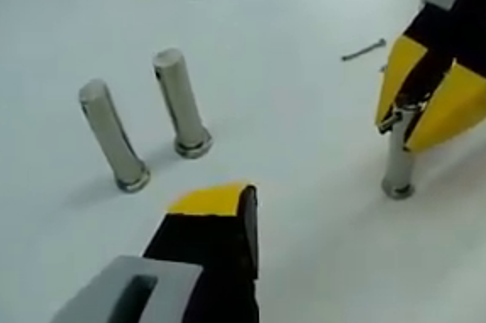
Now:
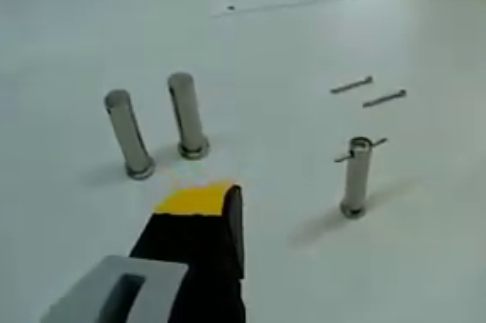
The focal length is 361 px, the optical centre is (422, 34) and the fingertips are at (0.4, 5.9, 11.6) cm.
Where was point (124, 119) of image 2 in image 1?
[105, 118]
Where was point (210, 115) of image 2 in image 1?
[207, 101]
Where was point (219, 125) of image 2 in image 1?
[219, 110]
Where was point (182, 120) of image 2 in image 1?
[175, 112]
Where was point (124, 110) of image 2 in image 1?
[103, 107]
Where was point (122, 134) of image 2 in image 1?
[105, 138]
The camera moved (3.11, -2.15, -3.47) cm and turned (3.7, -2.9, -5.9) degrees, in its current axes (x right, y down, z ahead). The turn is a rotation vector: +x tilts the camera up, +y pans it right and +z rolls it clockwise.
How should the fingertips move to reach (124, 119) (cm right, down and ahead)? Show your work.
Match in image 1: (105, 118)
Lens distortion: too large to triangulate
Estimated depth ≈ 16.8 cm
Right of the camera ≈ -19.2 cm
Down from the camera ≈ 5.5 cm
From the fingertips = (right, down, depth) - fingertips = (-19.2, 5.5, 16.8) - (0.4, 5.9, 11.6) = (-19.6, -0.4, 5.2) cm
Between the fingers? no
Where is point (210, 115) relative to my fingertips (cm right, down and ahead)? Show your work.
Match in image 1: (207, 101)
Lens distortion: too large to triangulate
Estimated depth ≈ 26.7 cm
Right of the camera ≈ -18.3 cm
Down from the camera ≈ 7.1 cm
From the fingertips = (right, down, depth) - fingertips = (-18.3, 7.1, 26.7) - (0.4, 5.9, 11.6) = (-18.7, 1.2, 15.1) cm
Between the fingers? no
